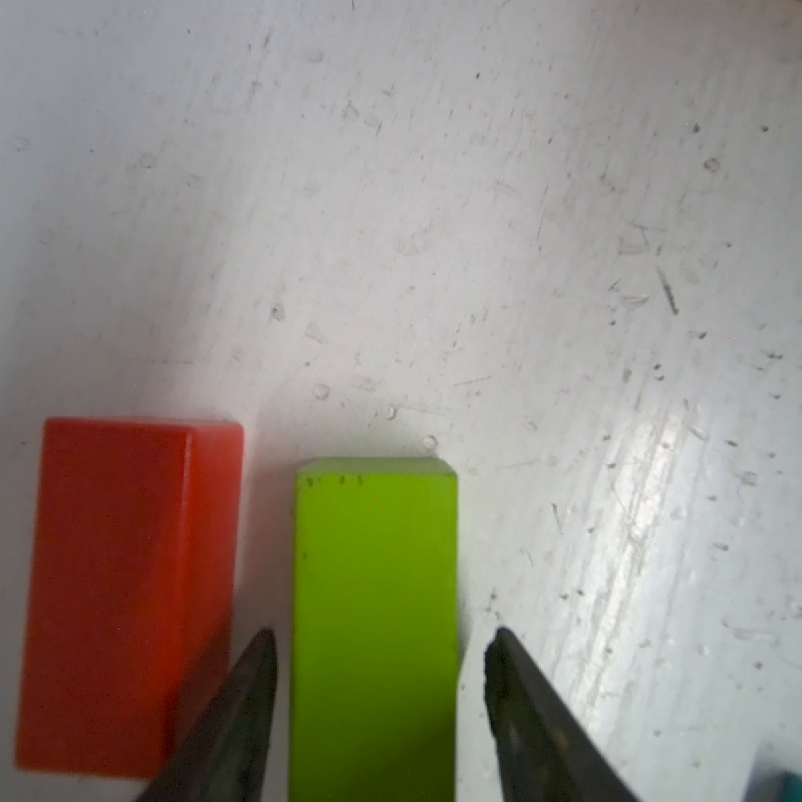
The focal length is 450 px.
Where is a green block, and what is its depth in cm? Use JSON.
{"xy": [377, 619], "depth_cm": 7.9}
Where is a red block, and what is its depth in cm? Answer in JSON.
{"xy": [140, 482], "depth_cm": 8.2}
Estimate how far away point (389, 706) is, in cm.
7.8
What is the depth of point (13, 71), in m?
0.118
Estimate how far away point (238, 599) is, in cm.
10.8
